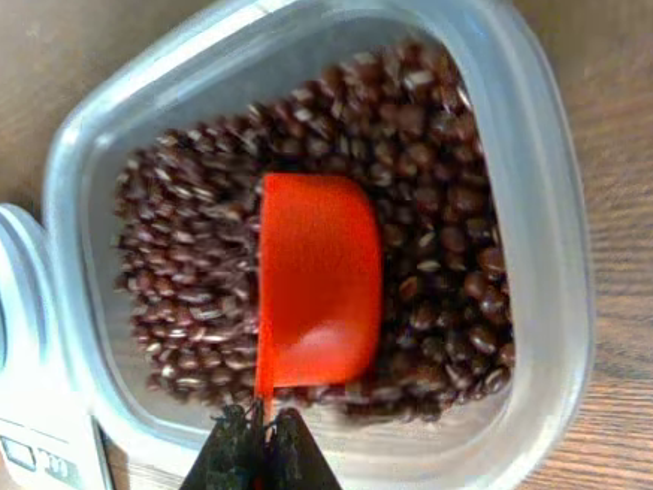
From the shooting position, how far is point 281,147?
138 mm

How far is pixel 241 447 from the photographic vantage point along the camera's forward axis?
7.3 cm

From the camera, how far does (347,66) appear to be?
0.124 meters

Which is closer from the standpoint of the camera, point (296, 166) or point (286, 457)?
point (286, 457)

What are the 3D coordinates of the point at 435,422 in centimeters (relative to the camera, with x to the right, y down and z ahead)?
(2.5, 4.1, 11.4)

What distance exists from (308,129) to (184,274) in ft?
0.215

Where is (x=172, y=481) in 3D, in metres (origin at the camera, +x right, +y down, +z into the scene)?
(-0.088, 0.136, 0.267)

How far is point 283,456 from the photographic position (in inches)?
2.80

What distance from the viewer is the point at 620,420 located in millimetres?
143

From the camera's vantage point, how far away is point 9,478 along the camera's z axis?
420 mm

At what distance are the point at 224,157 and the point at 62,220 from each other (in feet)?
0.223

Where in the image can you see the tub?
[543,209]

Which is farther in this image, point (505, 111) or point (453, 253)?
point (453, 253)

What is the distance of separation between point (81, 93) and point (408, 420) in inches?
10.47

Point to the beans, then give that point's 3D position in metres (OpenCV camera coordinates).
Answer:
(186, 239), at (-0.047, -0.002, 0.158)

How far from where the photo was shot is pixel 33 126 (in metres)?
0.315

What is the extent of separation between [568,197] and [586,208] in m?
0.070

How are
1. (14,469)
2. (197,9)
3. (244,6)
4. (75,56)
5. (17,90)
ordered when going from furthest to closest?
(14,469), (17,90), (75,56), (197,9), (244,6)

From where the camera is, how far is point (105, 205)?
17.1 centimetres

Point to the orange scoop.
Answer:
[319,301]
